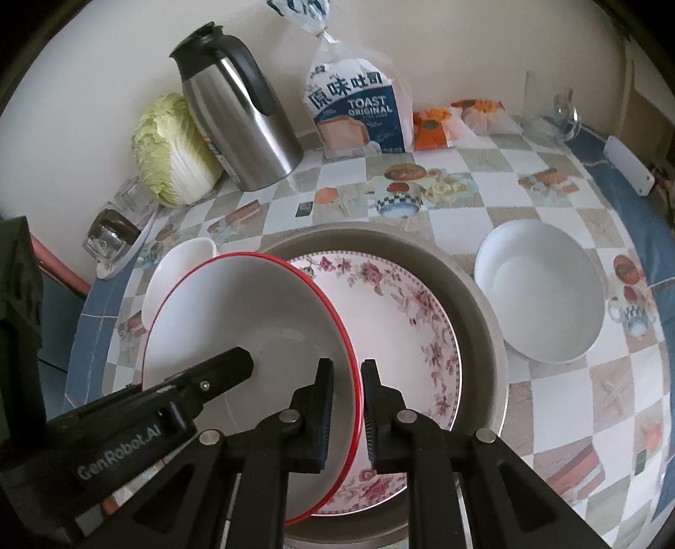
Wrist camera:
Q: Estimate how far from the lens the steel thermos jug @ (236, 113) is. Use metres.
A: ~0.260m
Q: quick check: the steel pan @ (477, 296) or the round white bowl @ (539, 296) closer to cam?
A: the steel pan
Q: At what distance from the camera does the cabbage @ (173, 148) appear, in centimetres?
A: ~28.5cm
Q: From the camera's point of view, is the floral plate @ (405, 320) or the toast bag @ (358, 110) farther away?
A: the toast bag
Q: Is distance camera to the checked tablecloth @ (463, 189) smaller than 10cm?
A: no
